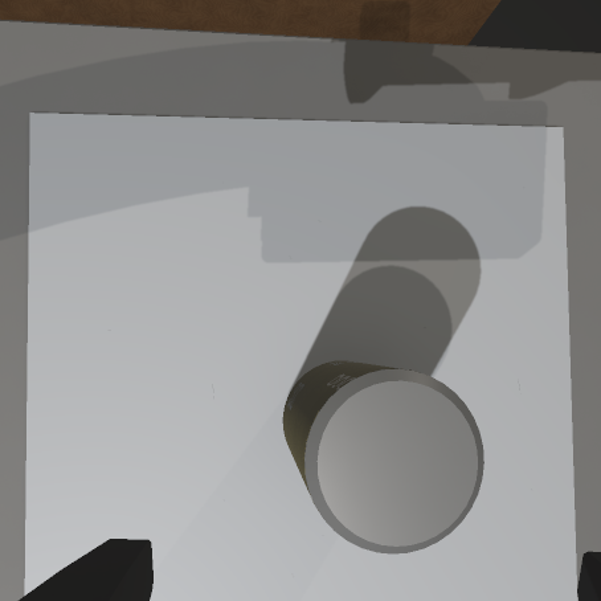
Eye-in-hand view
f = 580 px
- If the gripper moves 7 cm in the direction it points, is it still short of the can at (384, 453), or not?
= yes
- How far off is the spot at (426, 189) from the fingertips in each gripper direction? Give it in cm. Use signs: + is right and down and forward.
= (+5.8, -4.8, +26.5)
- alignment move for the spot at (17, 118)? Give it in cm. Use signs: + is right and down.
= (-17.1, -8.7)
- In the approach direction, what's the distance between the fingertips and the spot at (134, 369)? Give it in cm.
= 21.5
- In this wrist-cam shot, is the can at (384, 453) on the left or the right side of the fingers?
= right
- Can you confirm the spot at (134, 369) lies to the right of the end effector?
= no
